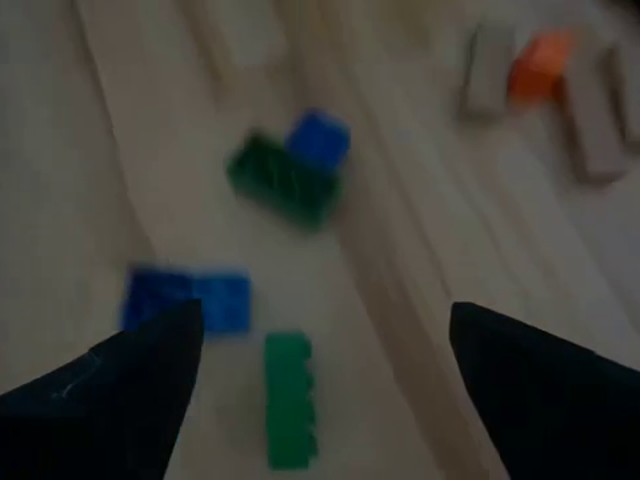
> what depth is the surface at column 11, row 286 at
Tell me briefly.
The depth is 25 cm.
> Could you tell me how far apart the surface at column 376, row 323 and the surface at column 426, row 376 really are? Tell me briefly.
Roughly 4 cm in a straight line.
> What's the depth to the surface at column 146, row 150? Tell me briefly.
The camera is 28 cm from the surface at column 146, row 150.
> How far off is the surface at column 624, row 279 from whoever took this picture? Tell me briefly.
Somewhere near 27 cm.
